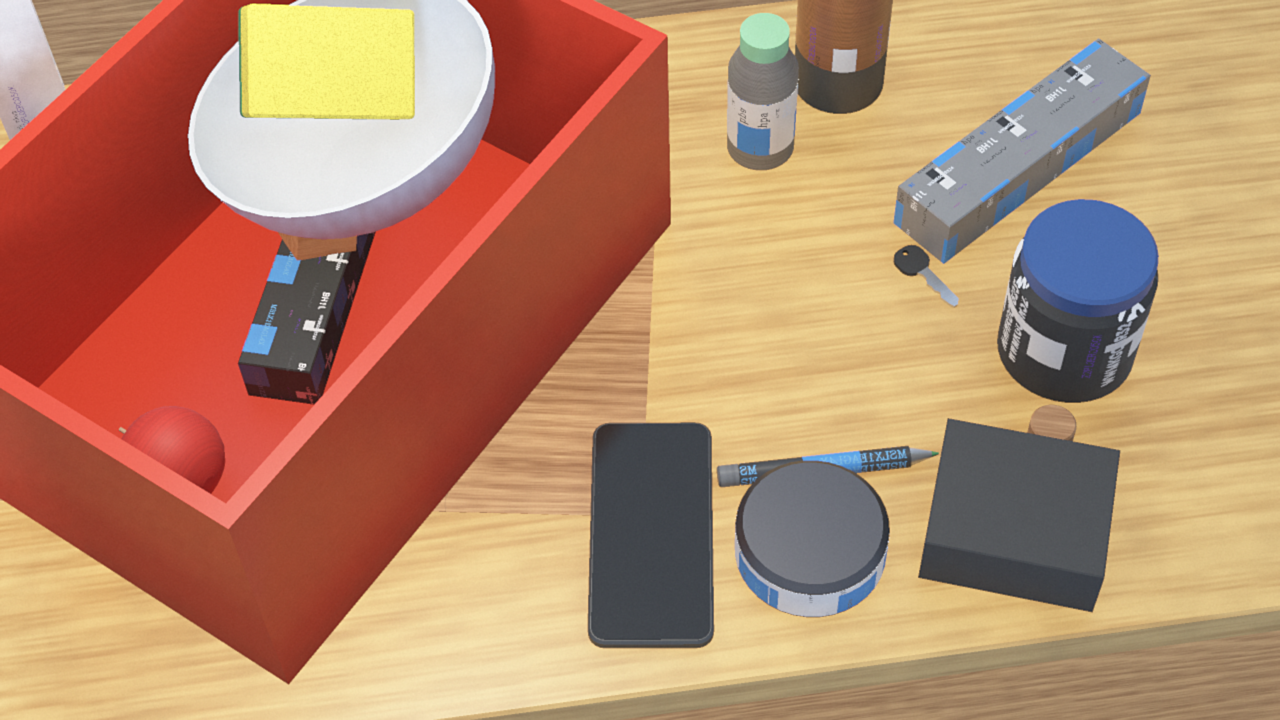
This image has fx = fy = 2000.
**Question:** Report the depth value at the bottle at pixel (x=762, y=94). Answer in millimeters. No need to be exact. Number only.
**Answer:** 1229

**Question:** Of the surface at (x=101, y=413) and the surface at (x=146, y=1), which lies nearer to the camera?
**Answer:** surface at (x=101, y=413)

**Question:** The can at pixel (x=811, y=538) is how far from the camera in millimeters? No need to be exact. Number only.
**Answer:** 1094

**Question:** Quick one: depth of the box at pixel (x=1020, y=150) in millimeters? No need to be exact. Number only.
**Answer:** 1243

**Question:** Could you check if the sponge at pixel (x=326, y=62) is closer to the camera than 2000 mm?
**Answer:** Yes

**Question:** Any idea how far the bottle at pixel (x=762, y=94) is from the sponge at pixel (x=326, y=62) in millimeters? No need to be exact. Number only.
**Answer:** 269

